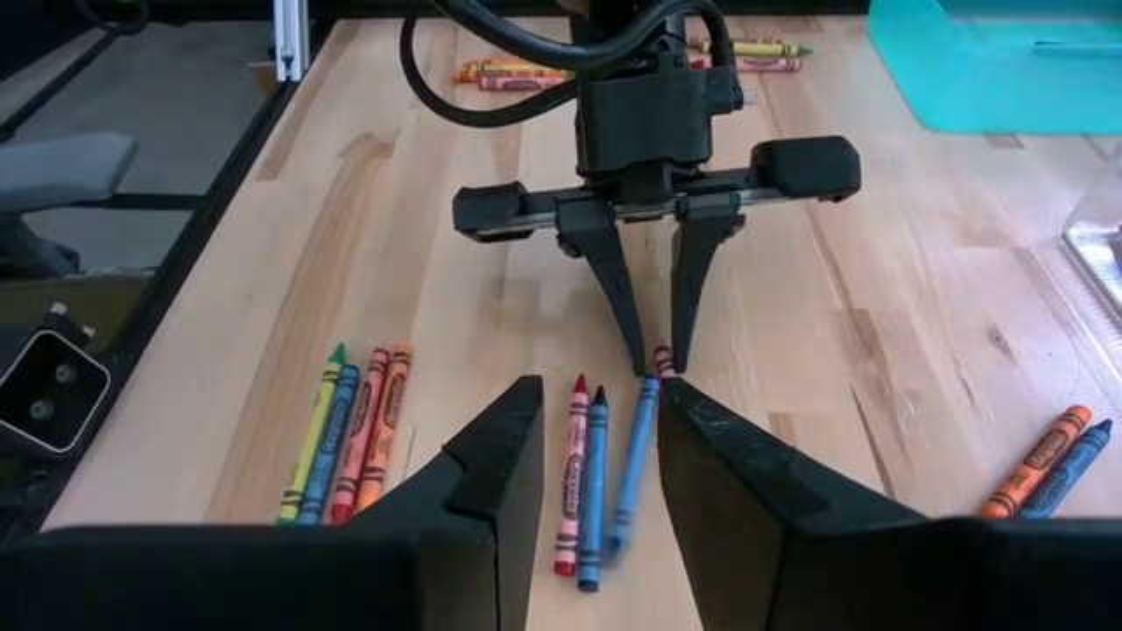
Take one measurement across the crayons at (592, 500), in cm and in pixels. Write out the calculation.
True span: about 8.9 cm
Edges: (589, 591), (598, 386)
Span in pixels = sqrt((598 - 589)^2 + (591 - 386)^2) = 205 px
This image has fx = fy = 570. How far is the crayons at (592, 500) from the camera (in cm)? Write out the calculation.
Distance = focal length * true span / span in pixels = 570 * 8.9 / 205 = 24.7 cm
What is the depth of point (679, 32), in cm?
25.1
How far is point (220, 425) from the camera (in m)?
0.269
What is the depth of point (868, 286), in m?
0.314
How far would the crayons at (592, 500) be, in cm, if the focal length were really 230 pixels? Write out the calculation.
Distance = focal length * true span / span in pixels = 230 * 8.9 / 205 = 10.0 cm
